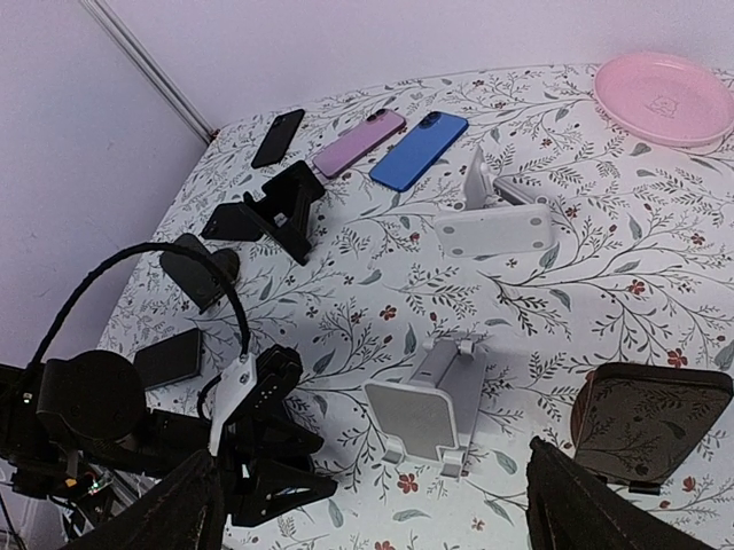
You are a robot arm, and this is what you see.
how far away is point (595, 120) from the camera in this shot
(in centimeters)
About 40.8 centimeters from the camera.
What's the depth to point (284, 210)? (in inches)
About 20.6 inches from the camera.
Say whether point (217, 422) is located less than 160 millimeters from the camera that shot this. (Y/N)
N
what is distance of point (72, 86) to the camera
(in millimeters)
568 millimeters or so.
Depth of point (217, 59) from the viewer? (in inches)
Its depth is about 26.5 inches.
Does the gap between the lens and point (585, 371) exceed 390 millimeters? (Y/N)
N
